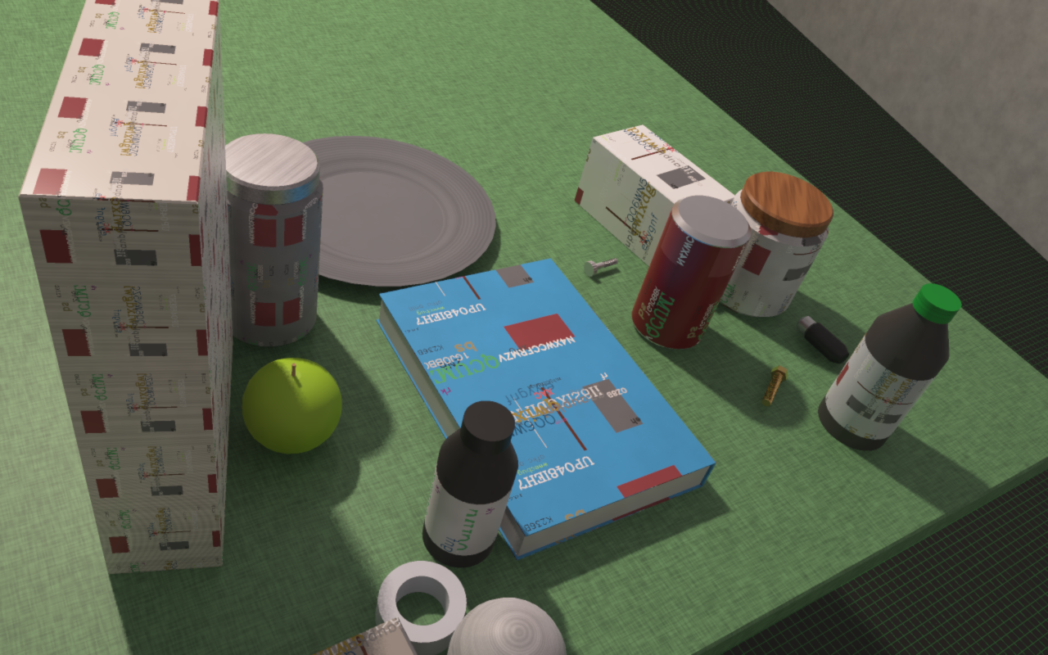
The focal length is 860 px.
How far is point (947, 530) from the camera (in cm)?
184.5
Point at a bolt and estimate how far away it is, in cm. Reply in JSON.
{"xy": [594, 267], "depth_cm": 78.9}
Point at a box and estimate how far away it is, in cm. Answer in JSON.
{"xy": [639, 186], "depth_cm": 80.3}
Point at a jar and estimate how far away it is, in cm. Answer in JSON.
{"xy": [776, 241], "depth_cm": 73.9}
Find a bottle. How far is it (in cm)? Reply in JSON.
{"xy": [890, 370], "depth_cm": 64.9}
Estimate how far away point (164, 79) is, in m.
0.40
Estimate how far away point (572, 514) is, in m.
0.56
